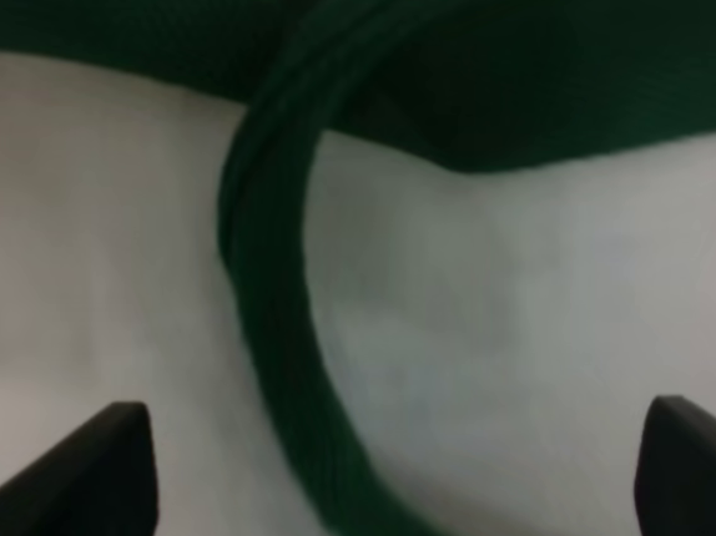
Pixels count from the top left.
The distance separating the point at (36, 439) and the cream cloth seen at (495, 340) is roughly 11.7 cm.
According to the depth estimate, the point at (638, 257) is 17.9 cm from the camera.
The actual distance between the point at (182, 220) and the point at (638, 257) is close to 10.8 cm.
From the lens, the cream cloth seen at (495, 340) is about 18.5 cm away.
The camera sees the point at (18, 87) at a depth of 17.4 cm.
